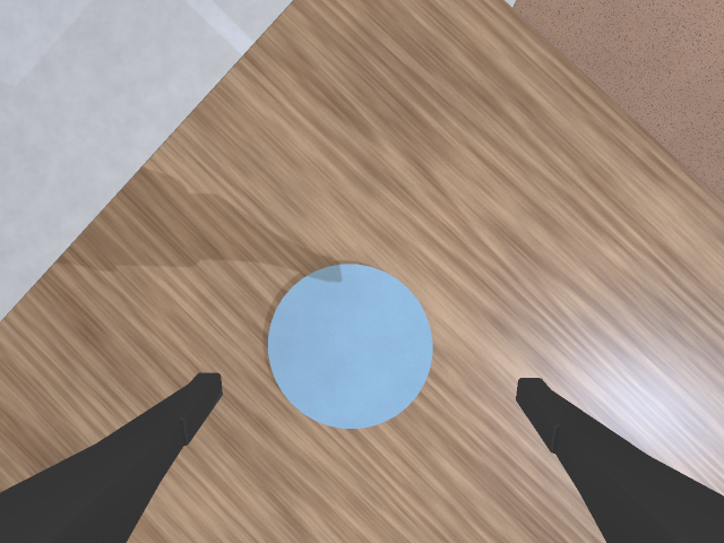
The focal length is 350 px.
Q1. Give the lateral move that would center the gripper on the coaster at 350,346. Report lengths in centimetres.
A1. 1.0 cm to the left.

Q2. Which one's closer to the fingers, the spot at 227,406 or the spot at 645,403?
A2. The spot at 227,406.

Q3. Say how the jaws should travel, in their own frame, to arrive at the spot at 269,432. Report lengths in centimetres.
A3. 5.5 cm to the left / 7.1 cm down / 6.6 cm forward.

Q4. Question for the scene: gripper goes 9.4 cm ahead in its facing direction — is the coaster still beyond it? (Y/N)
A4. N.

